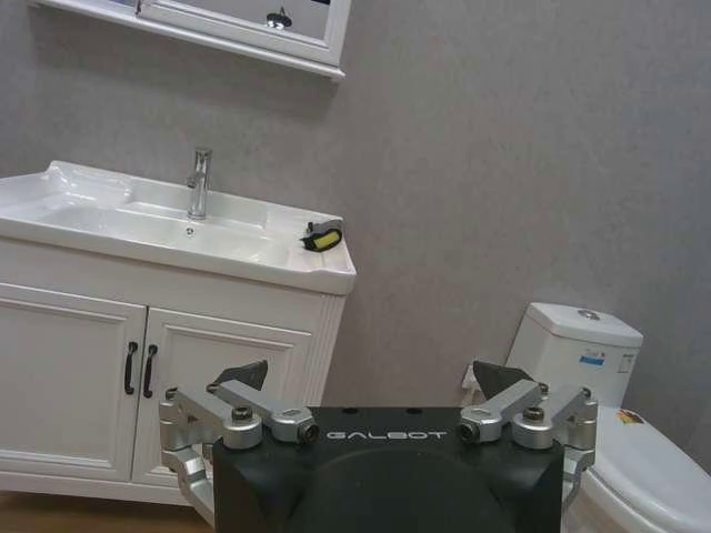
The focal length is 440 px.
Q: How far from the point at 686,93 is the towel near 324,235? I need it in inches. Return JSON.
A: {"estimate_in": 46.6}
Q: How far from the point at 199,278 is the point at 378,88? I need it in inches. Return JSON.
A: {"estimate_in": 29.1}
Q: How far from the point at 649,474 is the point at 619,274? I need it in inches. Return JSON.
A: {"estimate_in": 25.6}
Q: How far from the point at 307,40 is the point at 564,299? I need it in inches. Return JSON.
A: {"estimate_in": 45.0}
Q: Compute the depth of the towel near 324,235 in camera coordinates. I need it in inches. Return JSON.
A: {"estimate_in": 44.0}
